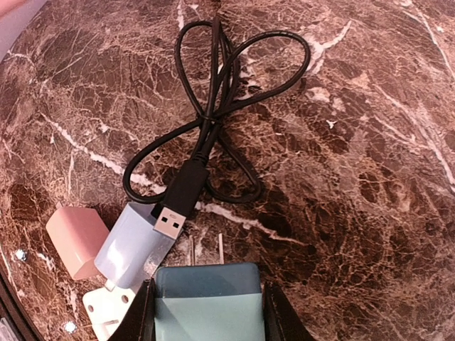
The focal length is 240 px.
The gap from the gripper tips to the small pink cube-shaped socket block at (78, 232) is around 9.5 cm.
